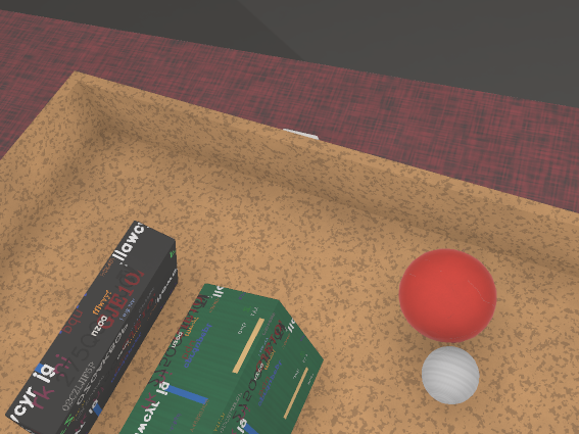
camera range to the spot at pixel 54,241 ... 0.632 m.
camera range to the spot at pixel 440,256 ... 0.493 m.
camera range to the ball @ 450,375 ... 0.472 m.
camera range to the spot at pixel 3,134 ... 0.721 m.
camera range to the spot at pixel 192,186 ... 0.648 m.
